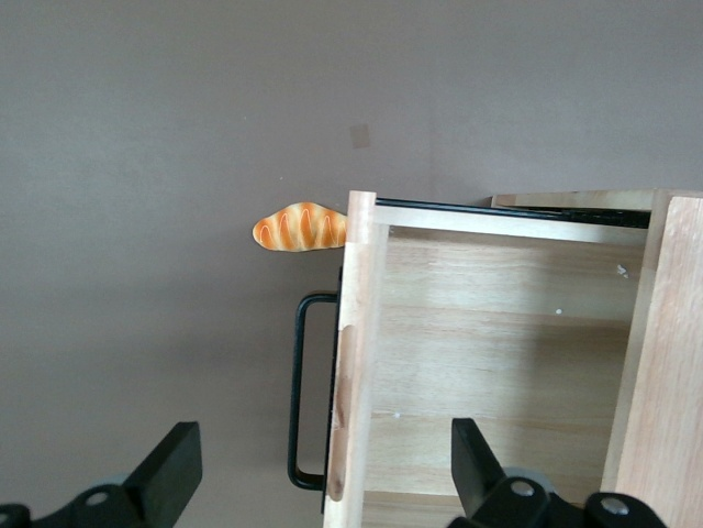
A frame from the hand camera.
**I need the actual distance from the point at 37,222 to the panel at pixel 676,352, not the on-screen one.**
About 70.7cm.

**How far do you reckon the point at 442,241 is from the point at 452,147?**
About 24.4cm.

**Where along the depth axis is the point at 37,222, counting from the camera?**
About 56.8cm.

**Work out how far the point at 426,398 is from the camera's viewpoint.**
About 39.7cm.

